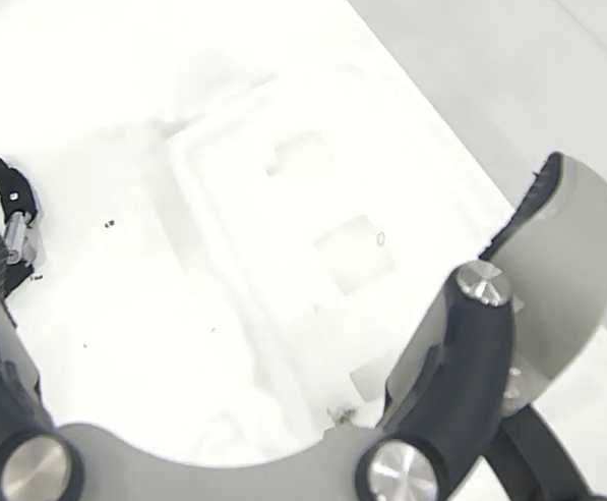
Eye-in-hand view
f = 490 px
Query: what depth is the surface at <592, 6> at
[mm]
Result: ~1131 mm
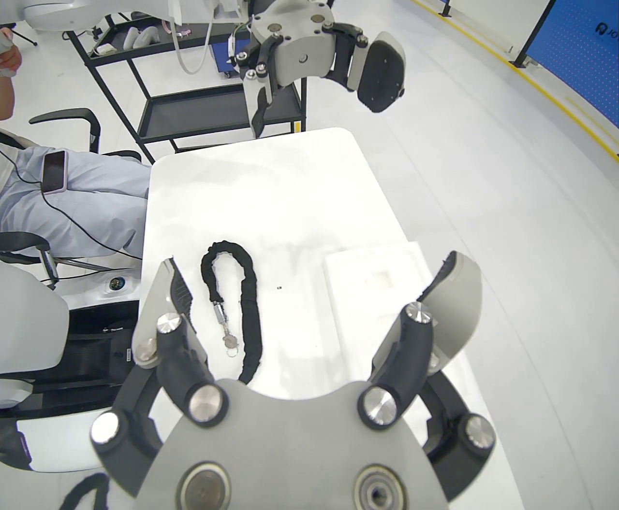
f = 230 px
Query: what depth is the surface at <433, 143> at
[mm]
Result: ~1638 mm
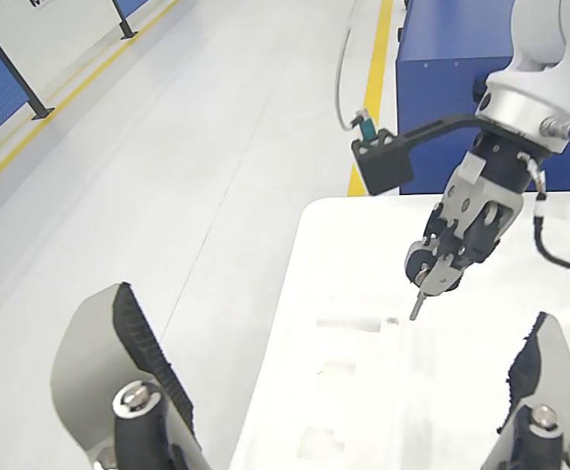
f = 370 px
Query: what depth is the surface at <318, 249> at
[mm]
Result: ~687 mm
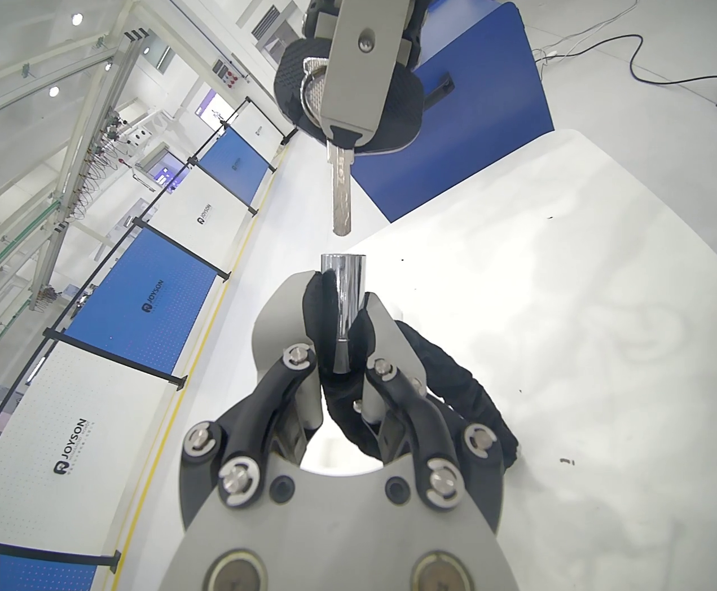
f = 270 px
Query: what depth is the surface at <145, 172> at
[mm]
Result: ~4286 mm
